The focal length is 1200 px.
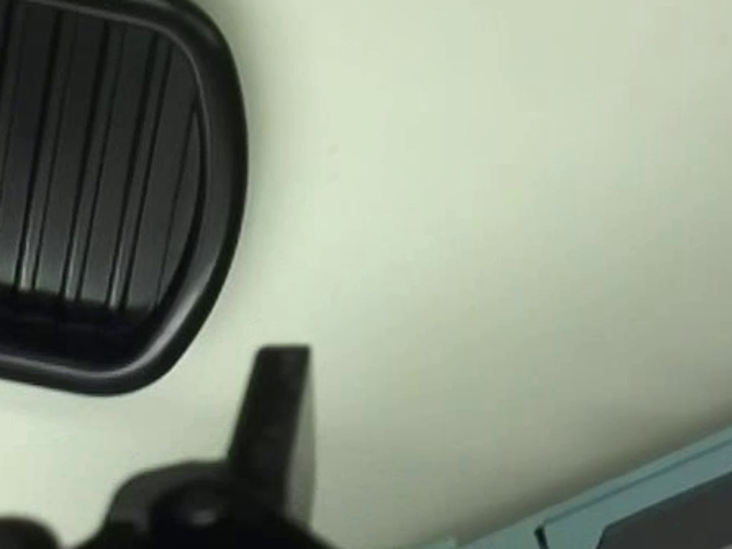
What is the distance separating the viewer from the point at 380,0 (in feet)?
1.403

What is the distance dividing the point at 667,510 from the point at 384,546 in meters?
0.123

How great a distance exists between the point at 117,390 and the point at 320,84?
135mm

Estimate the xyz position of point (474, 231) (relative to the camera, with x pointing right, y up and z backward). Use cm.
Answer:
(4.1, 1.6, -45.3)

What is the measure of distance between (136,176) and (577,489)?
0.214 m

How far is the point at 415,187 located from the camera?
44.8 cm

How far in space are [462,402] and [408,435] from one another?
1.01 inches

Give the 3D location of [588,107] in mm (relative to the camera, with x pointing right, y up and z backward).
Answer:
(82, 62, -438)

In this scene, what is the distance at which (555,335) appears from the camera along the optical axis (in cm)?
46.6

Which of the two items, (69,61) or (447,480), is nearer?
(69,61)

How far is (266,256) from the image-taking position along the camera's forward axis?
1.499 feet

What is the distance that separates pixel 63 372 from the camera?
0.443 meters

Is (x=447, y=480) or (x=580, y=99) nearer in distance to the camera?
(x=580, y=99)

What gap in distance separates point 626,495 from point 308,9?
0.214 metres

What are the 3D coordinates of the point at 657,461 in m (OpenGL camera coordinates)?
(0.112, -0.071, -0.460)

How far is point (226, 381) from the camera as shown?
473 millimetres

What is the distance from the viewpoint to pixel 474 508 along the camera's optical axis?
49.0 centimetres

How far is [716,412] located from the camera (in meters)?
0.476

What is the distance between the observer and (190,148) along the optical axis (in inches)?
17.29
